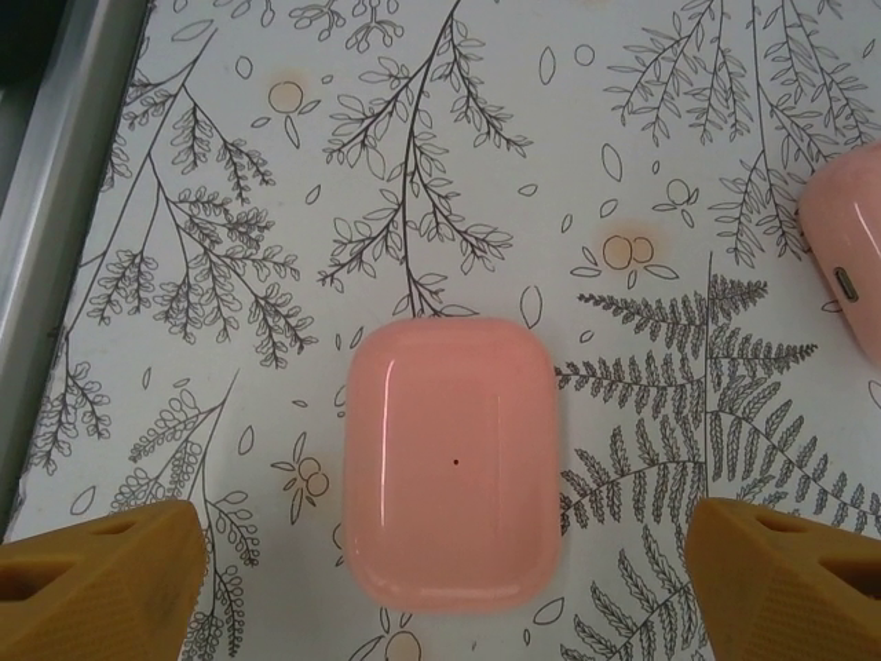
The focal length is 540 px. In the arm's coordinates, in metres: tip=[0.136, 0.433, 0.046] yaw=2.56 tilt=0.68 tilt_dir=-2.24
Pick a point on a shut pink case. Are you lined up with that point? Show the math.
Shut pink case: at (454, 462)
Where the gripper would land if it went straight down: (440, 518)
Offset right in the image ≈ 0.003 m
Offset up in the image ≈ 0.010 m
Image right, in the arm's axes = (cos(yaw), sin(yaw)) = (cos(2.56), sin(2.56)) = (-0.836, 0.549)
Image up, in the arm's axes = (-sin(yaw), cos(yaw)) = (-0.549, -0.836)
Move = offset right × image right + offset up × image up = 0.003 × (-0.836, 0.549) + 0.010 × (-0.549, -0.836) = (-0.008, -0.007) m
New position = tip + move = (0.136, 0.433) + (-0.008, -0.007) = (0.128, 0.426) m
Distance to move = √((-0.008)² + (-0.007)²) = 0.011 m
Lined up (within 0.02 m)? 0.011 < 0.02, so yes
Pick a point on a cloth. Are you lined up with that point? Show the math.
Cloth: at (661, 83)
Where the gripper would land if it went straight down: (440, 518)
Offset right in the image ≈ 0.062 m
Offset up in the image ≈ 0.111 m
Image right, in the arm's axes = (cos(yaw), sin(yaw)) = (cos(2.56), sin(2.56)) = (-0.836, 0.549)
Image up, in the arm's axes = (-sin(yaw), cos(yaw)) = (-0.549, -0.836)
Move = offset right × image right + offset up × image up = 0.062 × (-0.836, 0.549) + 0.111 × (-0.549, -0.836) = (-0.113, -0.059) m
New position = tip + move = (0.136, 0.433) + (-0.113, -0.059) = (0.023, 0.374) m
Distance to move = √((-0.113)² + (-0.059)²) = 0.127 m
Lined up (within 0.02 m)? 0.127 ≥ 0.02, so no
